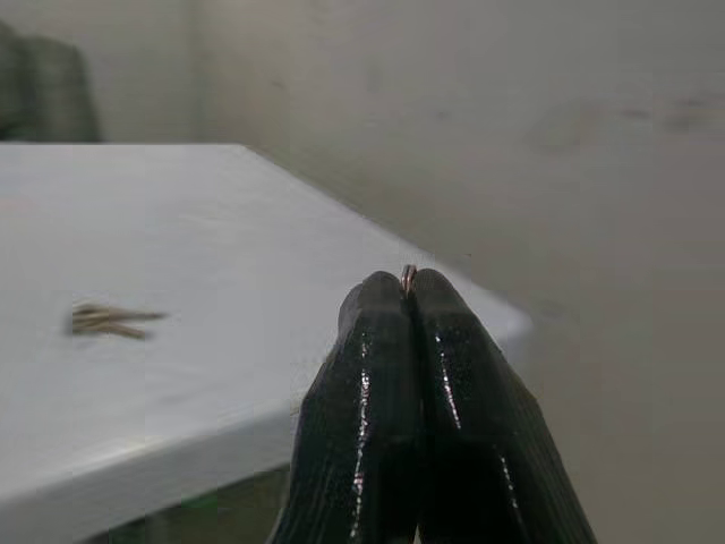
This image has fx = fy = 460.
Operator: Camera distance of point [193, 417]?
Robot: The depth is 22.8 centimetres.
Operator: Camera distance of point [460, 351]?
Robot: The depth is 6.7 centimetres.
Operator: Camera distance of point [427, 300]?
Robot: The depth is 8.1 centimetres.
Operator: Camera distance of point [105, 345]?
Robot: The depth is 27.5 centimetres.
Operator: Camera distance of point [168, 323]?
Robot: The depth is 30.0 centimetres.
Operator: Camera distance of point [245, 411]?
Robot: The depth is 23.2 centimetres.
